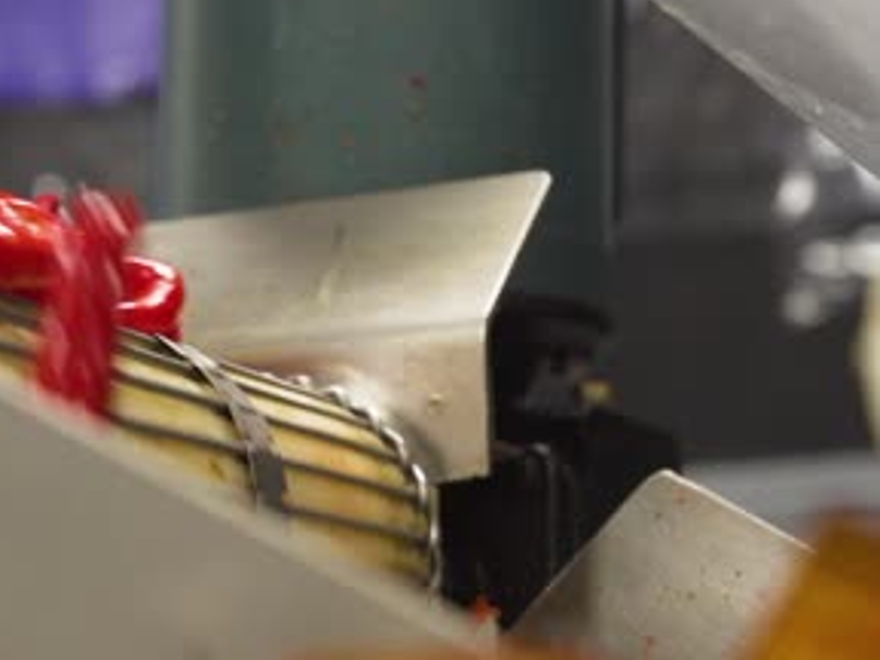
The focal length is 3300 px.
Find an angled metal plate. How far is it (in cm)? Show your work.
Location: (368, 294)
Endpoints: (148, 249), (490, 313)
Span in the image = √((490 − 148)² + (313 − 249)²) = 348 px
Real span ≈ 18.4 cm
Depth = focal length × real span ÷ span in the image = 3300 × 18.4 ÷ 348 = 174.5 cm
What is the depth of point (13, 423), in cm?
112.5
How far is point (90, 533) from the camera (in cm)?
112.3
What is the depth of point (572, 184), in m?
2.118
